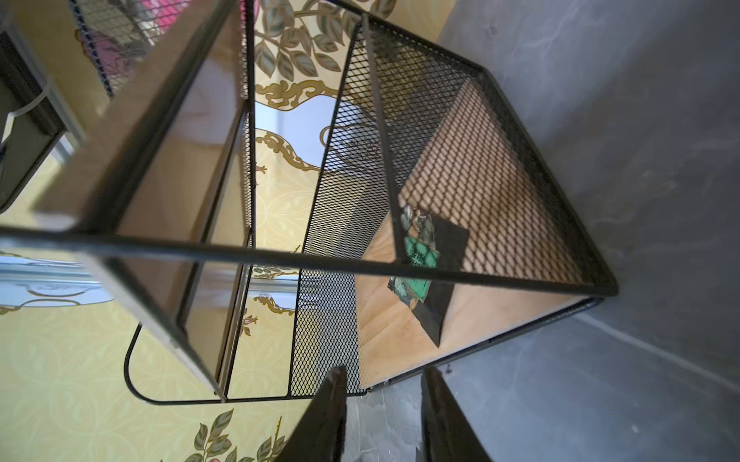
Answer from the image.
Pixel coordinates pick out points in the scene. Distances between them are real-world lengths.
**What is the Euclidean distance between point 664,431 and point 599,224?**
6.9 cm

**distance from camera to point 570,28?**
13.1 cm

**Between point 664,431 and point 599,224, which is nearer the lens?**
point 664,431

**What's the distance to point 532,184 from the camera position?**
13.6 cm

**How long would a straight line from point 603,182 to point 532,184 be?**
3.0 cm

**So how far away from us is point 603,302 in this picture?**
10.4 cm

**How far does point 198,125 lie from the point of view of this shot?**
10.3 cm

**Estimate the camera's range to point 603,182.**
11.0 cm

